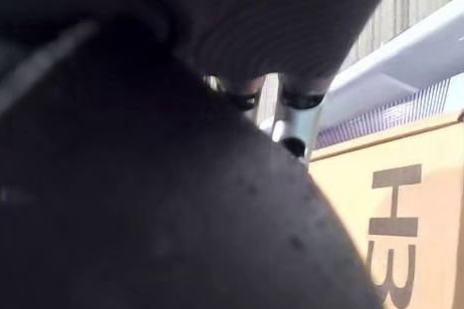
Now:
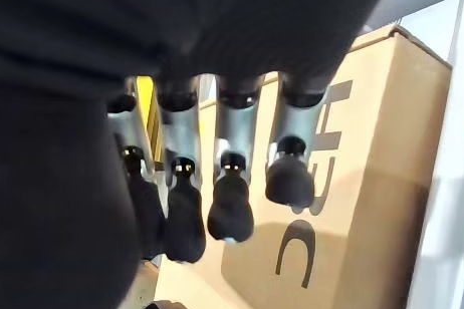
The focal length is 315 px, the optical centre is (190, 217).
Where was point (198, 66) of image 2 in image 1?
on the gripper
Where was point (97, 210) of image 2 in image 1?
on the gripper
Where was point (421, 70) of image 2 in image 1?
out of view
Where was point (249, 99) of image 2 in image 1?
on the gripper
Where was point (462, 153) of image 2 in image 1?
out of view
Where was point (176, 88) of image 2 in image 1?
on the gripper
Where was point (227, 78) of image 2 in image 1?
on the gripper
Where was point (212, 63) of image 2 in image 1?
on the gripper
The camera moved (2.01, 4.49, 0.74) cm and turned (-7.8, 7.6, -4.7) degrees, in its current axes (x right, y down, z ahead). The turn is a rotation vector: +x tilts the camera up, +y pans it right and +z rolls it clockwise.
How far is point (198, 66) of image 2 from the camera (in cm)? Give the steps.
Same point in image 1: it moves with the camera, so can't triangulate
Estimated depth ≈ 7.9 cm
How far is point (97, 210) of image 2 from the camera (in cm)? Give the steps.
Same point in image 1: it moves with the camera, so can't triangulate
Estimated depth ≈ 6.2 cm
